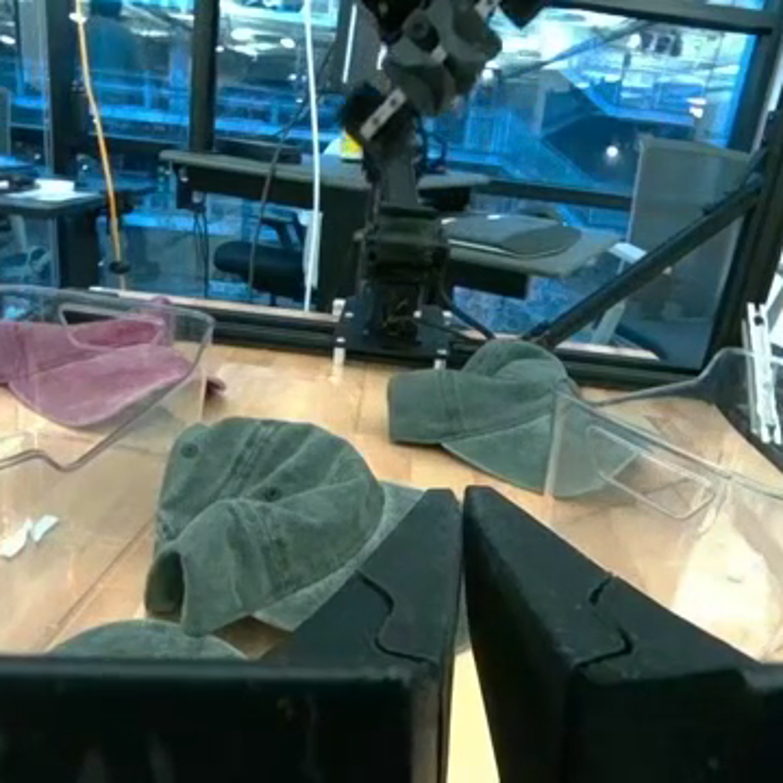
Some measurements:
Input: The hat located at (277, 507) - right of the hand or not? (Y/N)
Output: N.
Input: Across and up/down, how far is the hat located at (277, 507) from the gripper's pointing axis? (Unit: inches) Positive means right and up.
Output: -2, -4
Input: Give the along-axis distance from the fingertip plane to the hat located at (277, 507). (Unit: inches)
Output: 8
